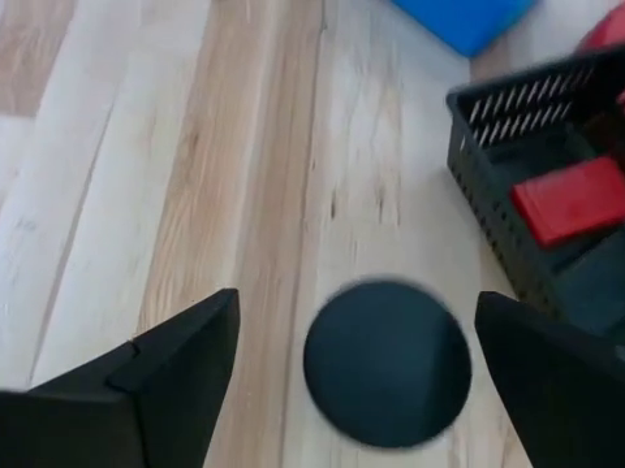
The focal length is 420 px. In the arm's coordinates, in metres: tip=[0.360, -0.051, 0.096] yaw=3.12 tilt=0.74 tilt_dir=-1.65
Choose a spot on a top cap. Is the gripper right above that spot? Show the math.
Top cap: at (387, 362)
Going straight down, the gripper lands at: (357, 313)
Offset right in the picture: about 0.007 m
Offset up in the picture: about -0.013 m
Picture right, in the arm's axes = (cos(yaw), sin(yaw)) = (cos(3.12), sin(3.12)) = (-1.000, 0.022)
Picture up, in the arm's axes = (-sin(yaw), cos(yaw)) = (-0.022, -1.000)
Move = offset right * picture right + offset up * picture up = 0.007 * (-1.000, 0.022) + (-0.013) * (-0.022, -1.000) = (-0.007, 0.013) m
Goal = tip + move = (0.360, -0.051) + (-0.007, 0.013) = (0.353, -0.038) m
Length of the move = sqrt((-0.007)^2 + 0.013^2) = 0.015 m
Lined up (within 0.02 m)? 0.015 < 0.02, so yes
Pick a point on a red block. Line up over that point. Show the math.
Red block: at (580, 195)
Going straight down, the gripper lands at: (357, 313)
Offset right in the picture: about 0.133 m
Offset up in the picture: about 0.080 m
Picture right, in the arm's axes = (cos(yaw), sin(yaw)) = (cos(3.12), sin(3.12)) = (-1.000, 0.022)
Picture up, in the arm's axes = (-sin(yaw), cos(yaw)) = (-0.022, -1.000)
Move = offset right * picture right + offset up * picture up = 0.133 * (-1.000, 0.022) + 0.080 * (-0.022, -1.000) = (-0.135, -0.077) m
Goal = tip + move = (0.360, -0.051) + (-0.135, -0.077) = (0.225, -0.128) m
Length of the move = sqrt((-0.135)^2 + (-0.077)^2) = 0.155 m
Lined up to begin with (within 0.02 m)? 0.155 >= 0.02, so no
